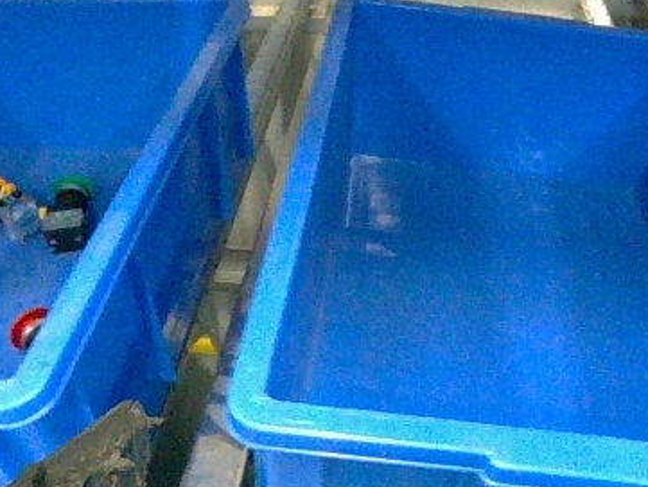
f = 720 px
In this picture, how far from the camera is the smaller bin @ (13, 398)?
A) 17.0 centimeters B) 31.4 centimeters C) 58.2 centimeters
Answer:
B
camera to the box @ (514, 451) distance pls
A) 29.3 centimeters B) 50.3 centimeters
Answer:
A
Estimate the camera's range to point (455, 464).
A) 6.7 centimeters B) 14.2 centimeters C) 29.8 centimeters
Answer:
C
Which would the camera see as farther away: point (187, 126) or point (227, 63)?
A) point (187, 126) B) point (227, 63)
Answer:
B
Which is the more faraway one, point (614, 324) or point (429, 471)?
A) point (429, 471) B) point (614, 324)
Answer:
B
